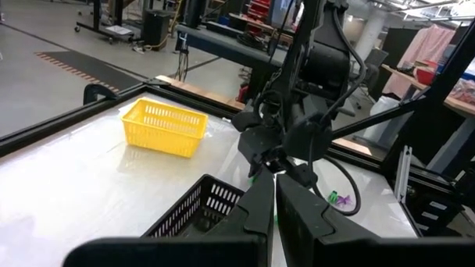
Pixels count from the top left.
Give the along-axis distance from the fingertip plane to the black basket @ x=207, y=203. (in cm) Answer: approx. 24.3 cm
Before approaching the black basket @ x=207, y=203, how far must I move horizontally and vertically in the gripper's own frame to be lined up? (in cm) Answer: 8.2 cm to the left and 17.3 cm down
